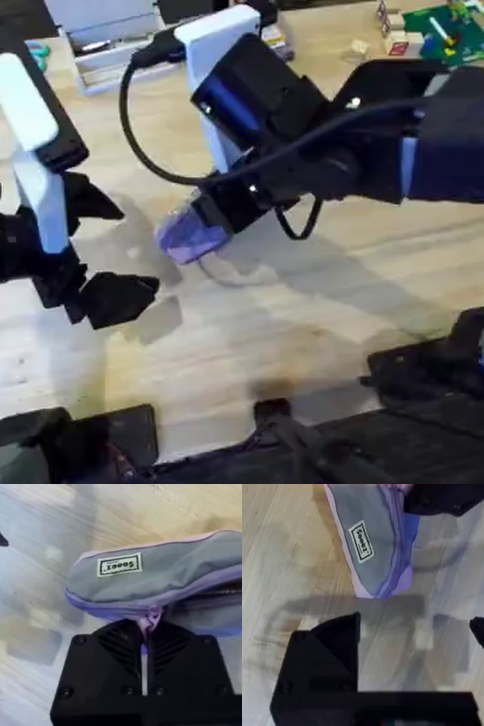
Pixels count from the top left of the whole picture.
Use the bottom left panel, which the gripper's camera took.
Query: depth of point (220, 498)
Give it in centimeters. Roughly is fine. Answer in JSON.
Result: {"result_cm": 24}
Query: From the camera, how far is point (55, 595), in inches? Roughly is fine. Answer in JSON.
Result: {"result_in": 12}
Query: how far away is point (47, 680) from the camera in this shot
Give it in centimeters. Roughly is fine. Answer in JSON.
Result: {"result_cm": 32}
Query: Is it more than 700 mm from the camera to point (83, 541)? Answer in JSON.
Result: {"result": false}
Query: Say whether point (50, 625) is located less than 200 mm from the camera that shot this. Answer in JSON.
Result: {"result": false}
